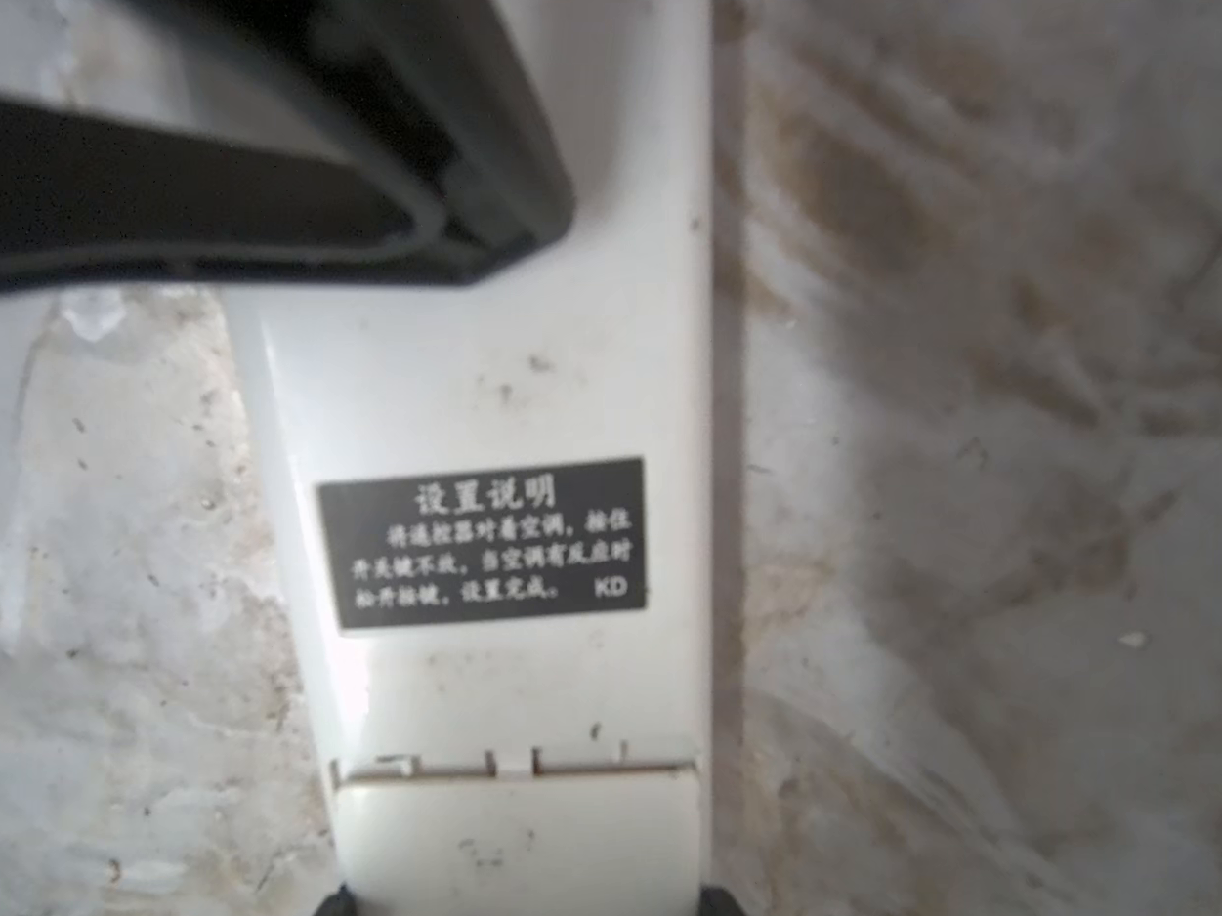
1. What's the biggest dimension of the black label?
Roughly 3.6 centimetres
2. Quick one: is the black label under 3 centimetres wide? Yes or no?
Yes
